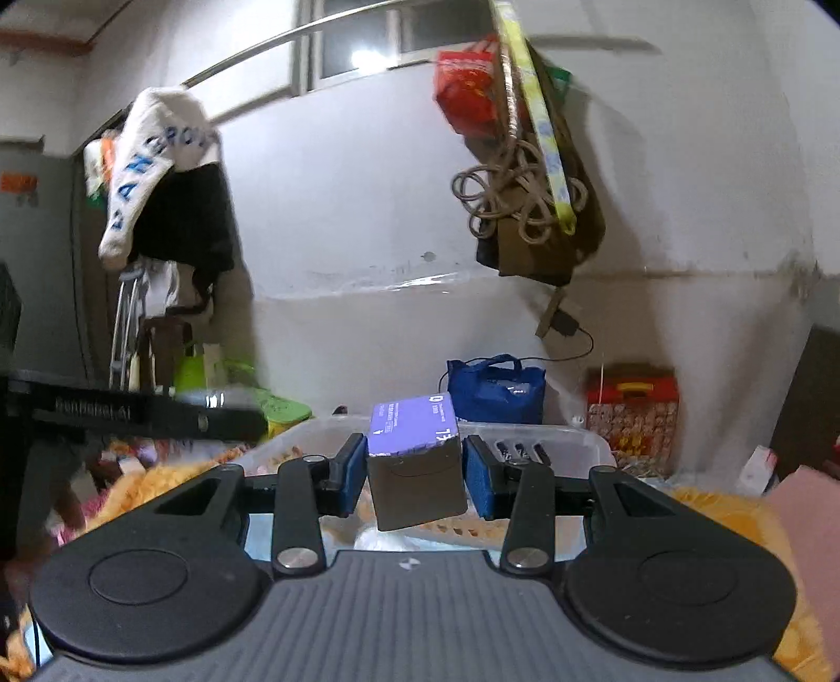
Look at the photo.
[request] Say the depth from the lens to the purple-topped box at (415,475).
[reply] ~127 mm
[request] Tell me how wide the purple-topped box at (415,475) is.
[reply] ~32 mm
